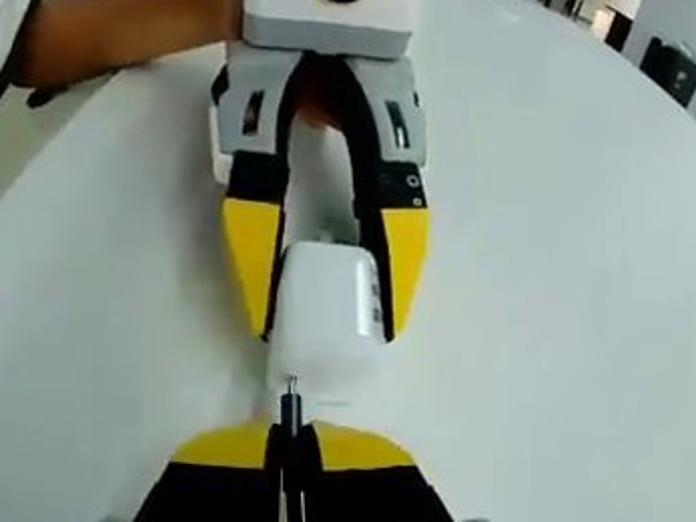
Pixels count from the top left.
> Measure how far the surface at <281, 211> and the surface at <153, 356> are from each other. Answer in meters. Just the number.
0.074
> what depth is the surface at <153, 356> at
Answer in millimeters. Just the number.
145
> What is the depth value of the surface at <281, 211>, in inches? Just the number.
6.2
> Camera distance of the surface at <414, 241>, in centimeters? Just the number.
16.4
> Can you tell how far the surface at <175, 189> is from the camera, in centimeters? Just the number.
20.8
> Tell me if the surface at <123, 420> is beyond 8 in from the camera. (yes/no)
no
